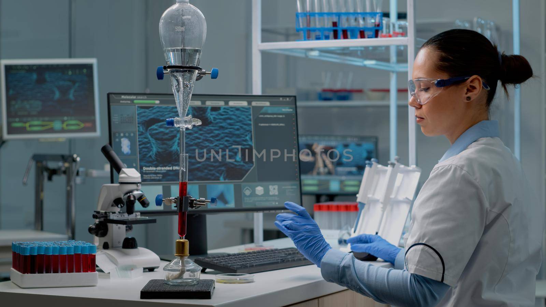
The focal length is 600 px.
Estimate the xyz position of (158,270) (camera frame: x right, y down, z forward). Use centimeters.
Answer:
(-32, 33, 169)

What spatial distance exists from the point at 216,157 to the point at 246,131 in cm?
14

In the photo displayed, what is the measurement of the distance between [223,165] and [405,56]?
0.93 meters

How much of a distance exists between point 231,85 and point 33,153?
5.07 ft

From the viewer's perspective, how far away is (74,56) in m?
4.51

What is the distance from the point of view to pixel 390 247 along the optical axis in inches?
71.0

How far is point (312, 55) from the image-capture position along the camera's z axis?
7.98 feet

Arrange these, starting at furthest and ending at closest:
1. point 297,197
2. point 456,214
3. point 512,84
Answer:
point 297,197 > point 512,84 > point 456,214

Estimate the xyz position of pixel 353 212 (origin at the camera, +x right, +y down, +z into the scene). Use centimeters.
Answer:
(32, 24, 245)

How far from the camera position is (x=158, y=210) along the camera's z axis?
1.81m

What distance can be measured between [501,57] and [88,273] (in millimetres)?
1112

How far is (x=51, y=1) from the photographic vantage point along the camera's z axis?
14.4ft

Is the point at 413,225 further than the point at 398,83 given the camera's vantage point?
No

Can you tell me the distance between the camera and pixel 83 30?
4531mm

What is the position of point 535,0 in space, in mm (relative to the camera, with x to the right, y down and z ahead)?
(1798, -1050, 4137)

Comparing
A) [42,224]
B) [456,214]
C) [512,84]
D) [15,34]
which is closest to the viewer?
[456,214]

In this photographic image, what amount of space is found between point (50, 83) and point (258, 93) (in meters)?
1.68

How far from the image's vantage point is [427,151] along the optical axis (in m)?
3.68

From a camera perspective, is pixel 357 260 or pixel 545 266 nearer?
pixel 357 260

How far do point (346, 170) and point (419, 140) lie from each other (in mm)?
551

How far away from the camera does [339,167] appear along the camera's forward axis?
4.28 metres

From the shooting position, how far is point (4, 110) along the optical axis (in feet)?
11.3
